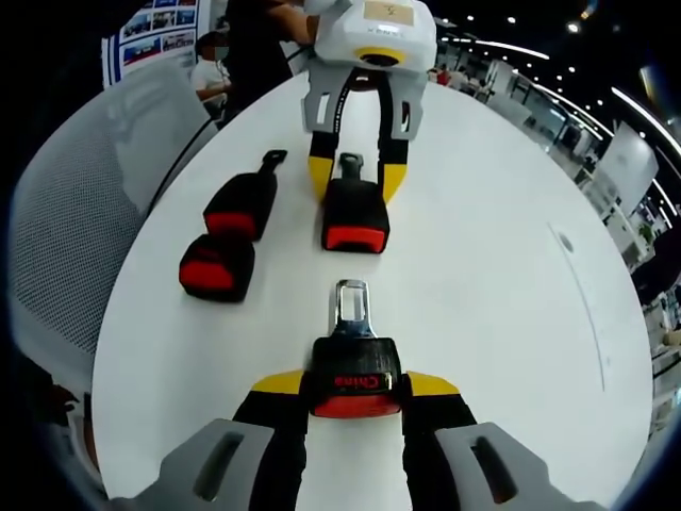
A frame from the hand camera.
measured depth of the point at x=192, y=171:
0.24 m
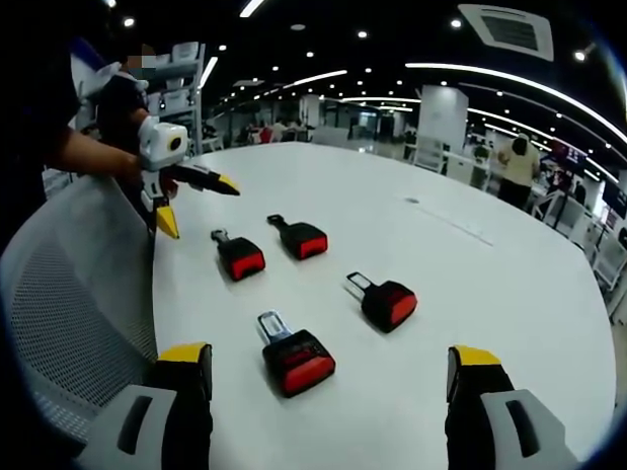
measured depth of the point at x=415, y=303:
0.21 m
